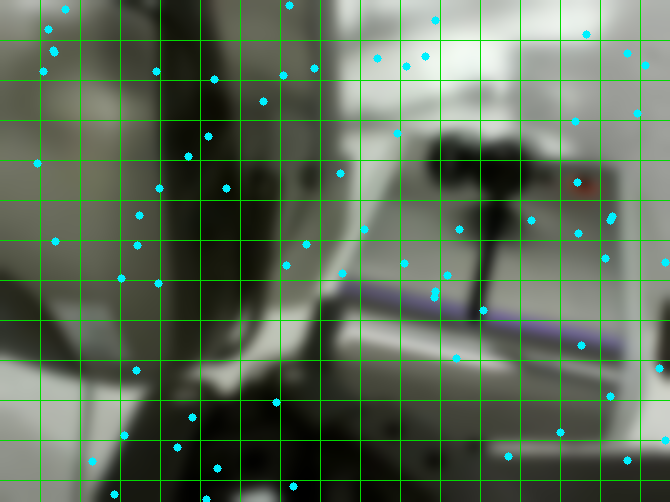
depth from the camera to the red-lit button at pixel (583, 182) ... 0.308 m
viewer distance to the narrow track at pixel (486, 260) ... 0.278 m
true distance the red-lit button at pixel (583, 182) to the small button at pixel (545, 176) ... 0.021 m
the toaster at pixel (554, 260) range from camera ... 0.257 m
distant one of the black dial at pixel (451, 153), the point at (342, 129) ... The point at (342, 129)
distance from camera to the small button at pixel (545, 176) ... 0.320 m
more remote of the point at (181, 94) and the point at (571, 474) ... The point at (181, 94)
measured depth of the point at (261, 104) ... 0.294 m
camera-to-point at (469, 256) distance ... 0.272 m
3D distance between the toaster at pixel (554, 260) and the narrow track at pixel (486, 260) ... 0.033 m
